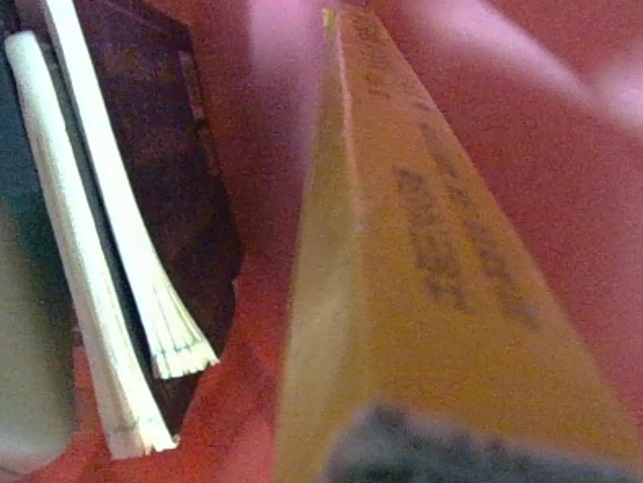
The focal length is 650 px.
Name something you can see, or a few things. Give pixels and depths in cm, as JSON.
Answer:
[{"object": "yellow book", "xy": [415, 283], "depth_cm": 5.5}]

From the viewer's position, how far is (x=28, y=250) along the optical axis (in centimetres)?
18.5

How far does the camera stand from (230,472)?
0.283 metres

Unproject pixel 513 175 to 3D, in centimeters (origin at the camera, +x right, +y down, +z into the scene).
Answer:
(4.7, -1.6, 15.7)

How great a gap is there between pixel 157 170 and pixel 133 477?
14.5 cm

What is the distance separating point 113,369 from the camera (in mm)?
195

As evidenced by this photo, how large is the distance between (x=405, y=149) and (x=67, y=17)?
0.123 meters

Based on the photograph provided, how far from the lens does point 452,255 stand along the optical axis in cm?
6.2

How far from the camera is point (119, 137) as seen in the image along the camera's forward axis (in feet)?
0.619

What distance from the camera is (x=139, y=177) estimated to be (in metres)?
0.197

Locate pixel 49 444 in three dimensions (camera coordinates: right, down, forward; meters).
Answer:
(-0.077, 0.057, 0.182)

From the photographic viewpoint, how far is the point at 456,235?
6.6 centimetres

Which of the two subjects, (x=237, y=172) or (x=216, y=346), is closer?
(x=216, y=346)

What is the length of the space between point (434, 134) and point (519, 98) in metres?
0.069

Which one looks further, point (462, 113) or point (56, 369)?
point (56, 369)

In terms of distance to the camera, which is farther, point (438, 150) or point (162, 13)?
point (162, 13)

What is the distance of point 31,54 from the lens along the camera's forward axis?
0.553ft

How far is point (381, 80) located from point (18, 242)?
0.117 m
